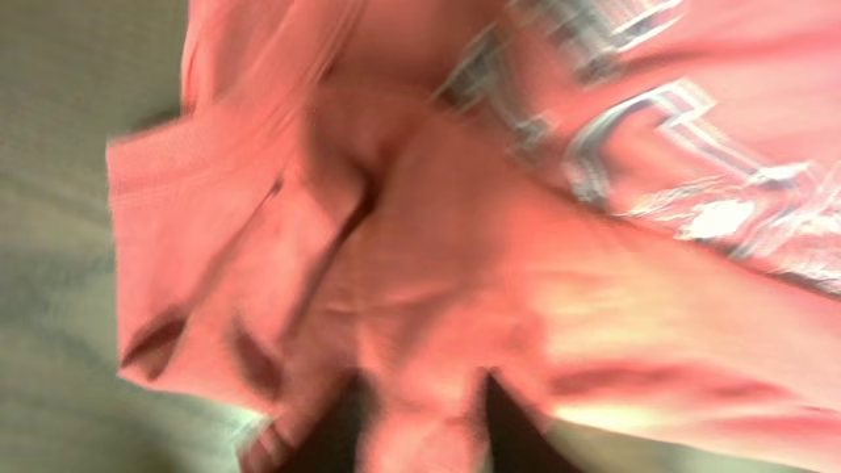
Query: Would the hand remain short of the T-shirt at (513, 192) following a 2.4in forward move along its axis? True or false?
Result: true
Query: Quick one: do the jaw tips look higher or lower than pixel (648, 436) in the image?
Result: In the image, the jaw tips appear higher than pixel (648, 436).
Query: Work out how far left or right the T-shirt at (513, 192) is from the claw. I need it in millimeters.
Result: 34mm right, roughly.
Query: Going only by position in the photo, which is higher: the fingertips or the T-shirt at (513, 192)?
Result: The T-shirt at (513, 192) is higher in the photo.
